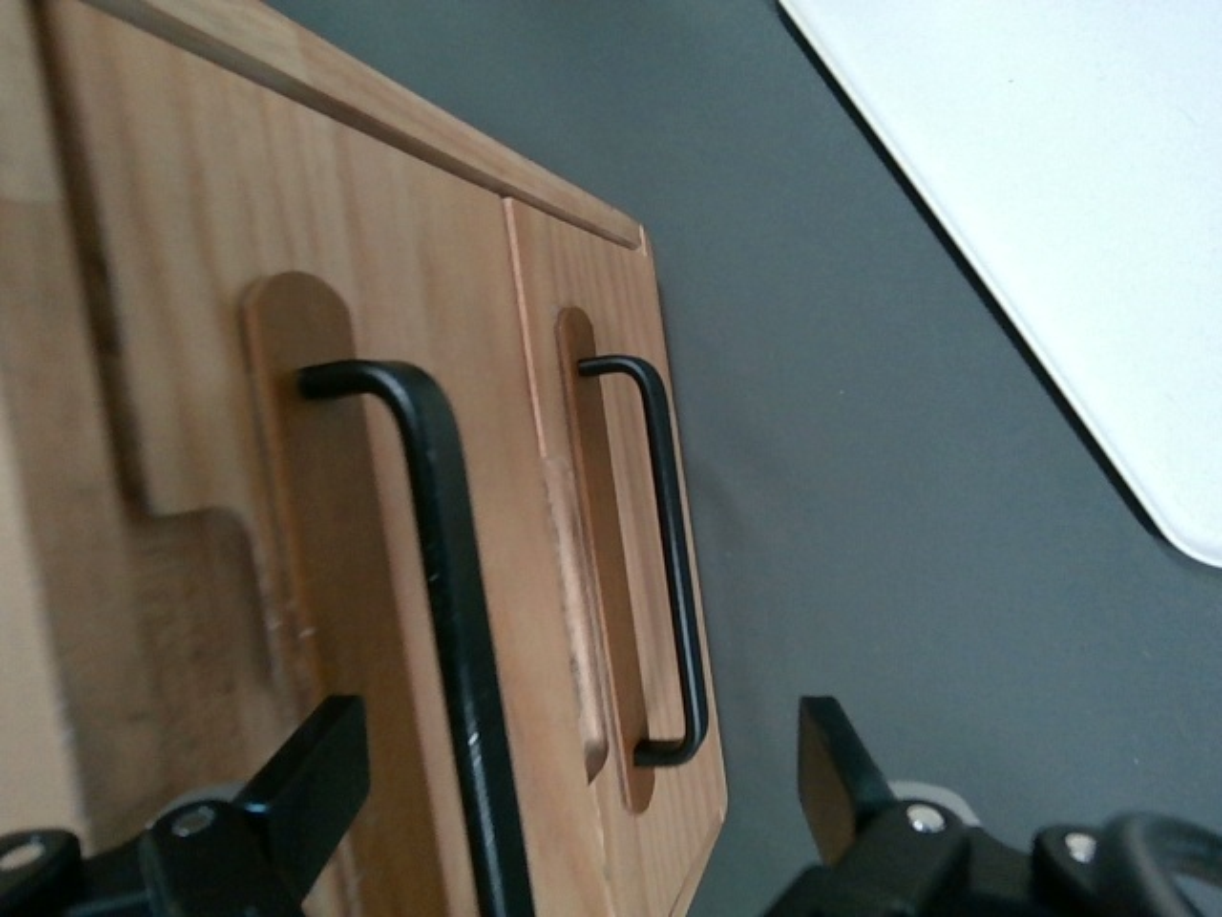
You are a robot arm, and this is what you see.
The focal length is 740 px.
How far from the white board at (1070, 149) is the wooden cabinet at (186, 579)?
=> The distance separating the wooden cabinet at (186, 579) and the white board at (1070, 149) is roughly 38.7 cm.
